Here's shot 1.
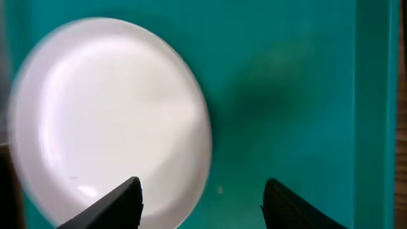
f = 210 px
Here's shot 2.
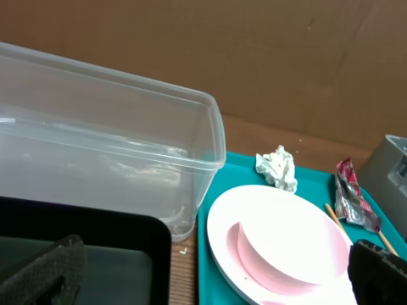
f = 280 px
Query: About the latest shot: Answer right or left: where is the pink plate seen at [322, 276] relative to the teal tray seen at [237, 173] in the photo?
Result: Right.
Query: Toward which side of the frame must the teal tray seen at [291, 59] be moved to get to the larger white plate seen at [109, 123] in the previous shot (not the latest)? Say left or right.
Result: Left.
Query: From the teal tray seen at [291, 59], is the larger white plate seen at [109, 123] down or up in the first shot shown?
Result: Down.
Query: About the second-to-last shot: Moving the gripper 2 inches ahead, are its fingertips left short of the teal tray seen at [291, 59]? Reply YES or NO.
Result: YES.
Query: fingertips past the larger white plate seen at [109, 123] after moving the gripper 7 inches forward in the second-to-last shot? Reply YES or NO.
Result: YES.
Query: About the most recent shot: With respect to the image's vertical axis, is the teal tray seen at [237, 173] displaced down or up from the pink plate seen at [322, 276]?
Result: Up.
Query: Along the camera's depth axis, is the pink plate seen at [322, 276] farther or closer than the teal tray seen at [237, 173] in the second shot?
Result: Closer.
